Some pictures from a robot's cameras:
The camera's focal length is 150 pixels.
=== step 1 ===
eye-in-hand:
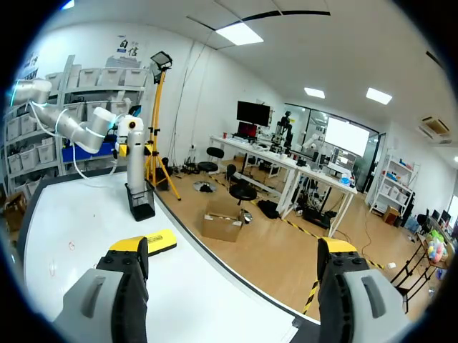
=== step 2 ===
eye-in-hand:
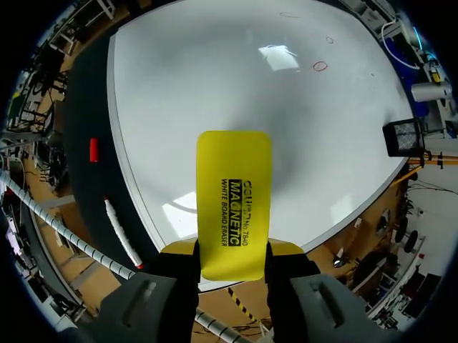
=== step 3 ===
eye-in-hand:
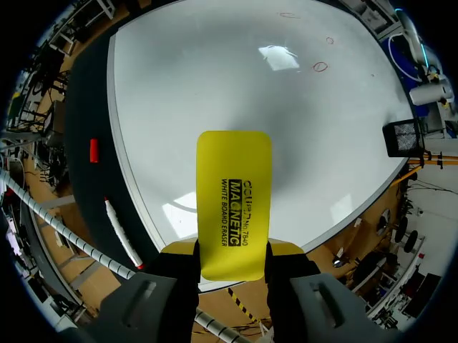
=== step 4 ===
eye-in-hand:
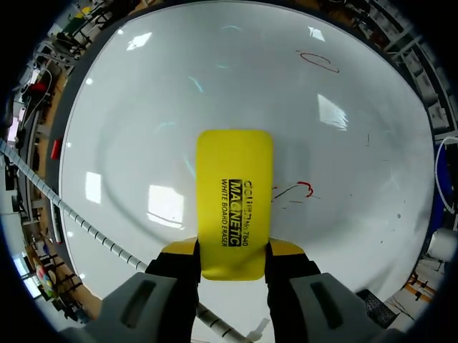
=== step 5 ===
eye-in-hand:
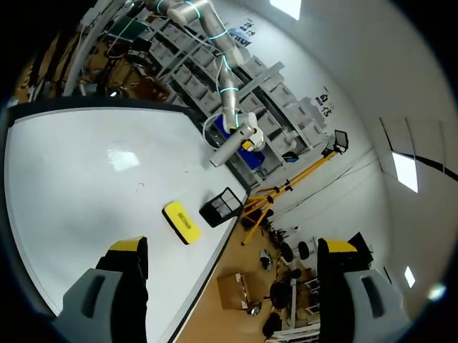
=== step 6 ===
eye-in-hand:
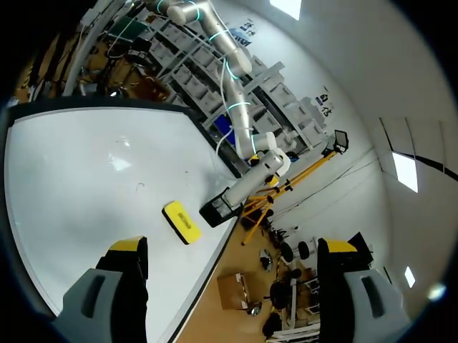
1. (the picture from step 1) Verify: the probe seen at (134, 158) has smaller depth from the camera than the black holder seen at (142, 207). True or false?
True.
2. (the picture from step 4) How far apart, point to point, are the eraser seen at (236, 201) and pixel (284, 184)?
My estimate is 0.05 meters.
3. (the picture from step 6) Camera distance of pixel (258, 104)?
It's 1.77 meters away.
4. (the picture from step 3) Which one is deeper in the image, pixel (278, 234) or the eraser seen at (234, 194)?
Pixel (278, 234) is further away.
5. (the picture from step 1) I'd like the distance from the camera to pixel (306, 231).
About 1.71 meters from the camera.
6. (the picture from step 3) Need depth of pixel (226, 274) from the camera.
Estimated at 0.09 meters.
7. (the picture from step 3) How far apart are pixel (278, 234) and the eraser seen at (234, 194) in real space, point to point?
Roughly 0.14 meters.
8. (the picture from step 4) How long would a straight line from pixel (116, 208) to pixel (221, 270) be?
Just about 0.13 meters.
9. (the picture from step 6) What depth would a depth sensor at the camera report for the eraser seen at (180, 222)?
Around 0.34 meters.
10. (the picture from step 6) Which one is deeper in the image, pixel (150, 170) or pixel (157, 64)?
Pixel (157, 64) is the farther one.
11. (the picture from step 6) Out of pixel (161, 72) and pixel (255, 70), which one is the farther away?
Pixel (161, 72) is more distant.
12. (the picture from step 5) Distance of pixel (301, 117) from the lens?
The camera is 1.72 meters from pixel (301, 117).
